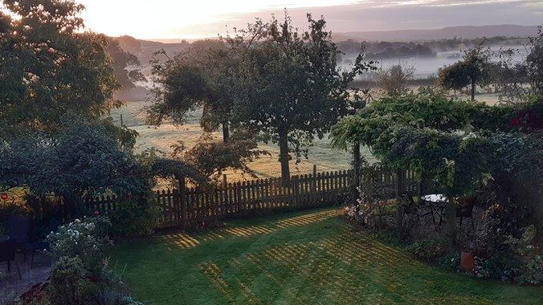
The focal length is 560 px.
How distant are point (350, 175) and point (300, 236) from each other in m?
3.87

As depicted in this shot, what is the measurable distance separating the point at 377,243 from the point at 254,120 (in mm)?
7167

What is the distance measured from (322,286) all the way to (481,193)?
11.7 ft

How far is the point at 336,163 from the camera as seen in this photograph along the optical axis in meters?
23.1

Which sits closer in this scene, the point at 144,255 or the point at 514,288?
the point at 514,288

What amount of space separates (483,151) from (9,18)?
41.9 ft

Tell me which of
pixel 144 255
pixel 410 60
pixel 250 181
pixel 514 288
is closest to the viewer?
pixel 514 288

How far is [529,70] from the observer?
94.2ft

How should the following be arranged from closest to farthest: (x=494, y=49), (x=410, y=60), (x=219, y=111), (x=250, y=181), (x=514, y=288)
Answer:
1. (x=514, y=288)
2. (x=250, y=181)
3. (x=219, y=111)
4. (x=494, y=49)
5. (x=410, y=60)

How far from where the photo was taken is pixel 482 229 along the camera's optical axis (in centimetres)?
1073

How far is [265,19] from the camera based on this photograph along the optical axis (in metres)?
18.7

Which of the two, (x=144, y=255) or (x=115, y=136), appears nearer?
(x=144, y=255)

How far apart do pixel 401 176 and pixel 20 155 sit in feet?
26.5

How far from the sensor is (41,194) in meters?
11.4

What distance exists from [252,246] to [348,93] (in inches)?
319

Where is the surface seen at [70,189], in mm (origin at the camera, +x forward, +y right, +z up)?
(11630, -4246, -788)

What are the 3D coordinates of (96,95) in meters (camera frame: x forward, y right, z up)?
(16.45, -5.17, 1.70)

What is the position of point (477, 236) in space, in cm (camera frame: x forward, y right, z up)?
(1056, 388, -159)

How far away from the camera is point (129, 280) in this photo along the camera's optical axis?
32.9 ft

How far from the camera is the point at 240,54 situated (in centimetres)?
1886

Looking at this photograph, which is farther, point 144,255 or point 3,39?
point 3,39

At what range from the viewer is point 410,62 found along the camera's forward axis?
41.2 metres

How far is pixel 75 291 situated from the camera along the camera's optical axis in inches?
319
